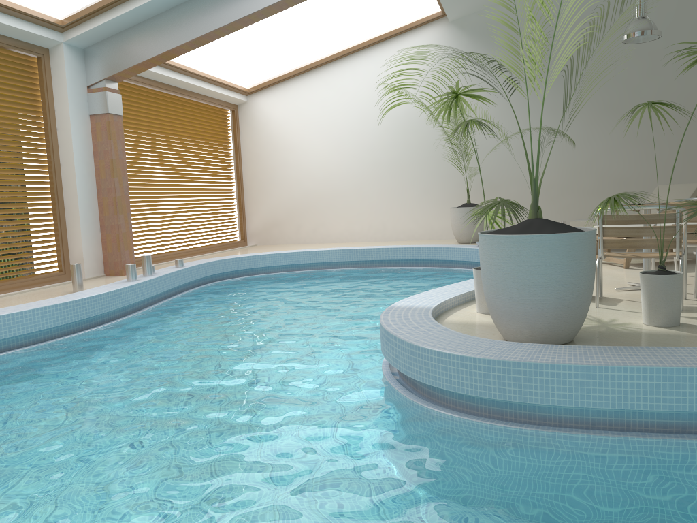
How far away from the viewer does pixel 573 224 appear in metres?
8.48

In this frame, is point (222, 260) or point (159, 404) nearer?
point (159, 404)

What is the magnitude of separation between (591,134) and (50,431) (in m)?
10.3

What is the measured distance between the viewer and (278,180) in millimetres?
12798

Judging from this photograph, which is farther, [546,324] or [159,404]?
[159,404]

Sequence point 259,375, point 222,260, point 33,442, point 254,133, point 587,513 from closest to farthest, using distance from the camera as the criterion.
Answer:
point 587,513
point 33,442
point 259,375
point 222,260
point 254,133

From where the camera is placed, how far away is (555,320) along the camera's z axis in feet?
10.8

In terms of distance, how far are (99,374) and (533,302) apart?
299cm

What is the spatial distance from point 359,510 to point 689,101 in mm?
10814

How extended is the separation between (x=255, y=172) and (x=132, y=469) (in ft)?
35.0

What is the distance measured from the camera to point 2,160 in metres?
7.36

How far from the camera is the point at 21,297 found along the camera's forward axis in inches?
262

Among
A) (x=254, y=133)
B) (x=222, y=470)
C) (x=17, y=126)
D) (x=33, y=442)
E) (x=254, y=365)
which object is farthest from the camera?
(x=254, y=133)

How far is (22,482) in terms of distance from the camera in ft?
8.53

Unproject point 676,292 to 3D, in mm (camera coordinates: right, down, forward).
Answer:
(2002, 189, 3686)

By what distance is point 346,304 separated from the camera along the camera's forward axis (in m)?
6.60

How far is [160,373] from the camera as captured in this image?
4.22 metres

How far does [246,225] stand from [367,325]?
8.16 meters

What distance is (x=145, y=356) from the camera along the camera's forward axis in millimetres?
4731

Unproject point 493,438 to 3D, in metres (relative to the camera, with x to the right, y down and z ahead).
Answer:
(0.68, 0.82, 2.81)

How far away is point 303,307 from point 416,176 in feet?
20.0

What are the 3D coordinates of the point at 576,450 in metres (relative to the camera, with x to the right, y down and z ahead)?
(0.99, 0.82, 2.63)

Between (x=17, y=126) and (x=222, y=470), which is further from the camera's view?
(x=17, y=126)
